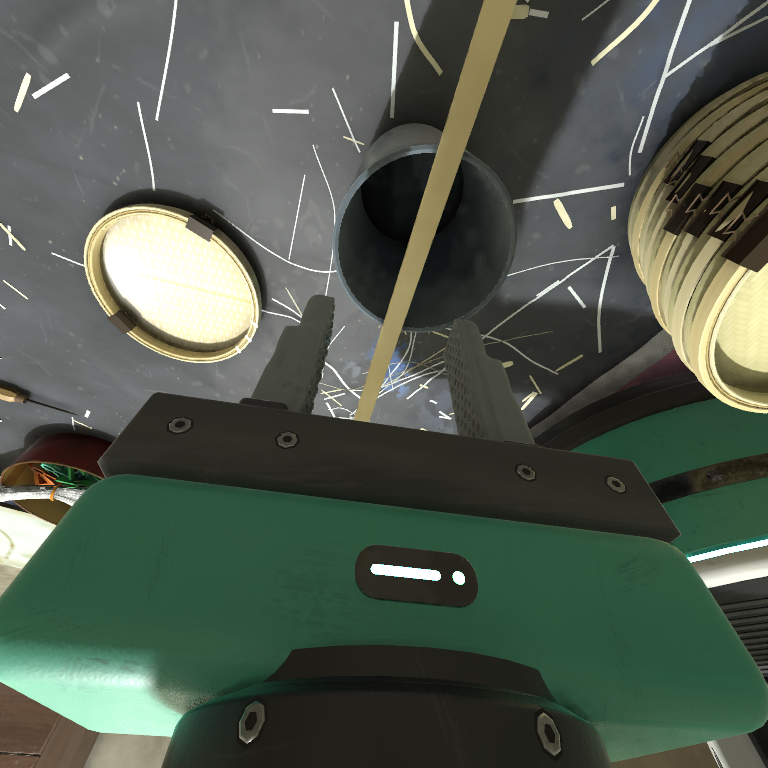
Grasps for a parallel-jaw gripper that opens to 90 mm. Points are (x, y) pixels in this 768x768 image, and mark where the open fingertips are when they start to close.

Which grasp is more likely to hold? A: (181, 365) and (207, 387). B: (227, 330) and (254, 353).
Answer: B

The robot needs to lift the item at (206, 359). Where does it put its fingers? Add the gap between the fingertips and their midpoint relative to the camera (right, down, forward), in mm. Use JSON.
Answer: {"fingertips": [[96, 210], [124, 235]], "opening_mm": 31, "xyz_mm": [-292, -172, 385]}

